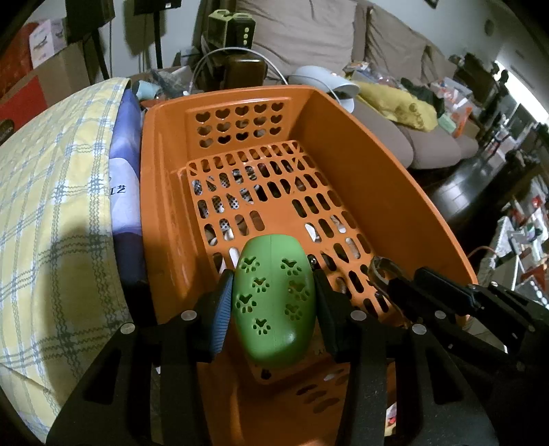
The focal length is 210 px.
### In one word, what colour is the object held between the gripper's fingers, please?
Green

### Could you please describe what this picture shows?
A black gripper holds a rounded object with cut-out holes over a slotted plastic basket, with a checked cloth to the left and a sofa in a cluttered room behind.

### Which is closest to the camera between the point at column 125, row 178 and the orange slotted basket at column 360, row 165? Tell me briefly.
The closer one is the point at column 125, row 178.

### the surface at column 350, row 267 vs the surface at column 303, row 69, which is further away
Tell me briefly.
My answer is the surface at column 303, row 69.

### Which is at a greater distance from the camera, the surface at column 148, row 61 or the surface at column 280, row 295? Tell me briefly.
The surface at column 148, row 61 is deeper.

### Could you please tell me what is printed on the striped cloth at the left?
The cloth is checked, not striped.

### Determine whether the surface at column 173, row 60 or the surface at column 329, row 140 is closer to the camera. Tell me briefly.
Should be the surface at column 329, row 140.

